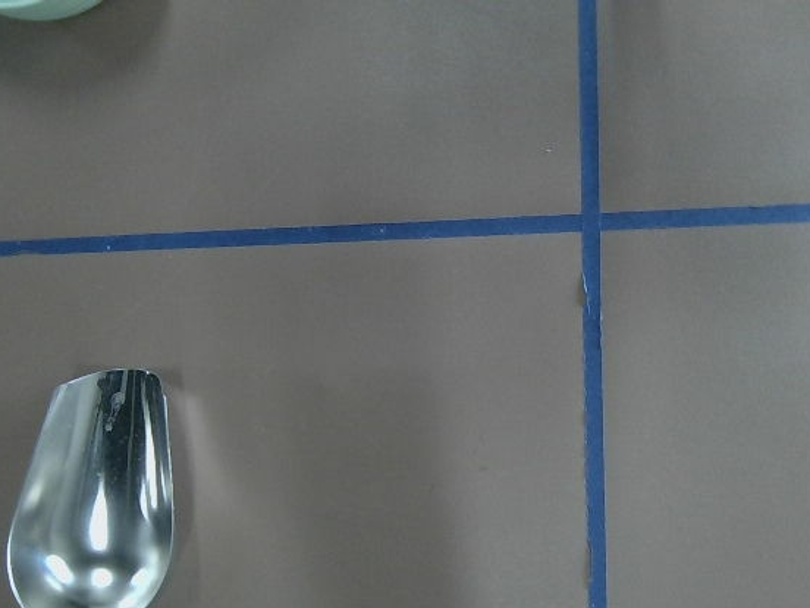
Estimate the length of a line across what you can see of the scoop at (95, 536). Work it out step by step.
Actual span ≈ 9.1 cm
Opposite edges: (9, 536), (172, 536)
Apparent span = 172 − 9 = 163 px
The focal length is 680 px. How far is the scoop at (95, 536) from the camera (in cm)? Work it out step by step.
Distance = focal length × actual span ÷ apparent span = 680 × 9.1 ÷ 163 = 38.0 cm
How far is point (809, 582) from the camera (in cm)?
36.9
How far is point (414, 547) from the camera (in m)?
0.394
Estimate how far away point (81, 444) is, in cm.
39.9
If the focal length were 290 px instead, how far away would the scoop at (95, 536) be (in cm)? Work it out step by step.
Distance = focal length × actual span ÷ apparent span = 290 × 9.1 ÷ 163 = 16.2 cm
